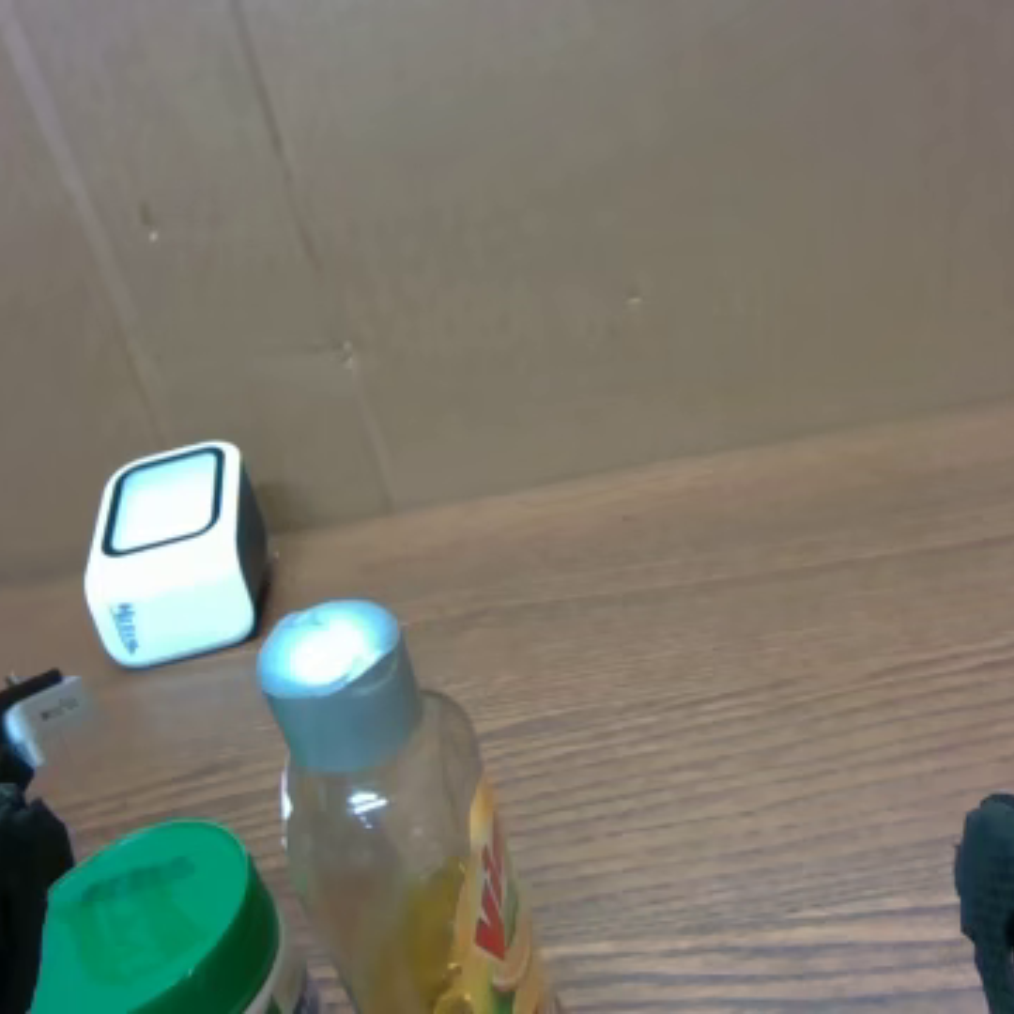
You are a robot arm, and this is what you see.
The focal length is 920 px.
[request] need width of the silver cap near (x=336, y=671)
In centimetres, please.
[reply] 3 centimeters
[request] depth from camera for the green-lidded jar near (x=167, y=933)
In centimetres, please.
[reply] 23 centimeters
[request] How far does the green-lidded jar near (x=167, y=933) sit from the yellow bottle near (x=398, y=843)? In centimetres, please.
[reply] 9 centimeters
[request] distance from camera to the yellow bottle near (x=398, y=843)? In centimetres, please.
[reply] 19 centimeters
